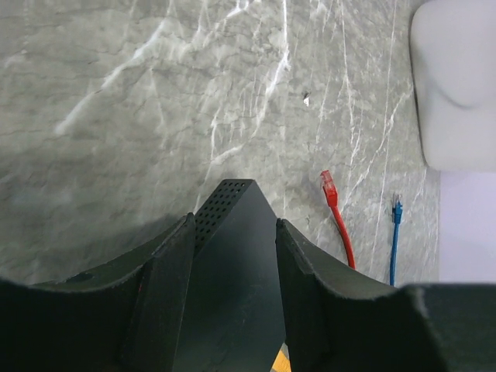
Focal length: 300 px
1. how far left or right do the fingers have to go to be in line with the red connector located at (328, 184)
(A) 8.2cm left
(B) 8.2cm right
B
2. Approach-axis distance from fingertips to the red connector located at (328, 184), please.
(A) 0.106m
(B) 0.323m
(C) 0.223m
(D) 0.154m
A
